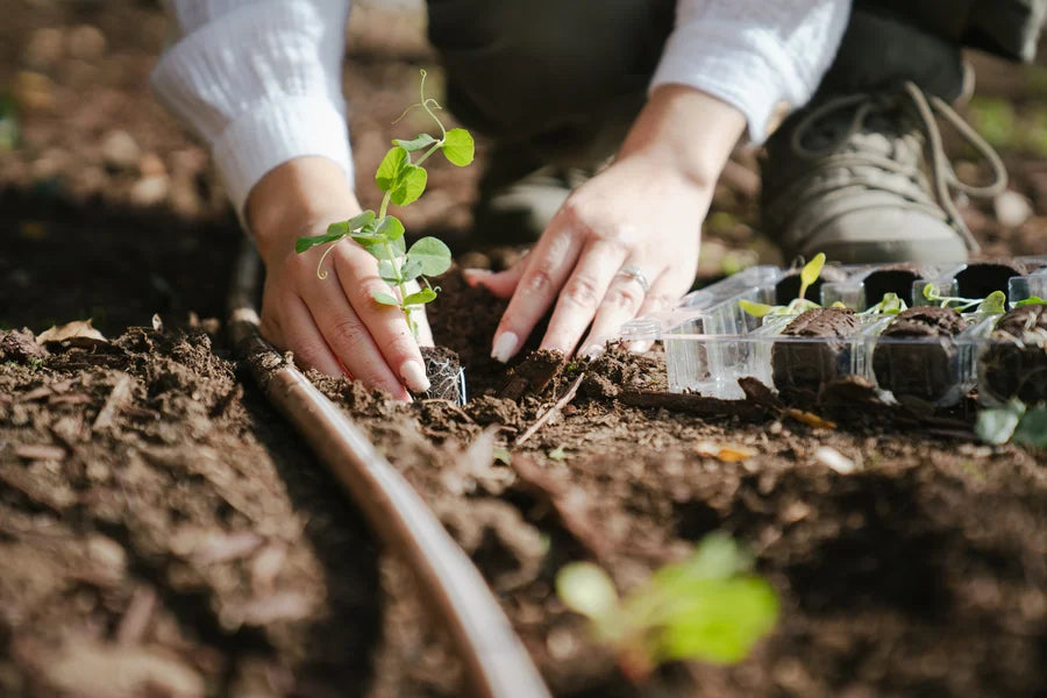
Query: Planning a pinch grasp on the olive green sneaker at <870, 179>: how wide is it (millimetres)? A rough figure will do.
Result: Probably around 102 millimeters.
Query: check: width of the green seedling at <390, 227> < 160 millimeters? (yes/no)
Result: Yes.
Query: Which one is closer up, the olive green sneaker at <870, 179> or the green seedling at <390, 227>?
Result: the green seedling
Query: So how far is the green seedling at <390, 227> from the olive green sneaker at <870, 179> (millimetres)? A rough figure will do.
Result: Around 332 millimeters, point to point.
